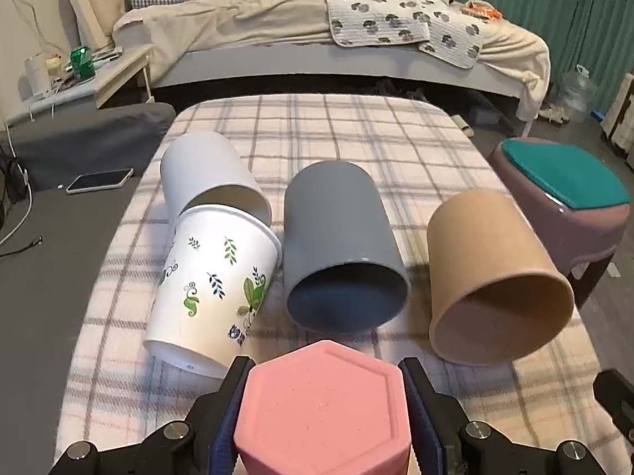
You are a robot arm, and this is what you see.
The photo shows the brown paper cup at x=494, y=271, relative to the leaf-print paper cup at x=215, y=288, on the right.
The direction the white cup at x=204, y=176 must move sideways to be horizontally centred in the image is right.
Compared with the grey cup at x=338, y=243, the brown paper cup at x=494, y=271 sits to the right in the photo.
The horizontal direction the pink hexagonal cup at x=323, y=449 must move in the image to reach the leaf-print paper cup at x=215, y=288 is left.
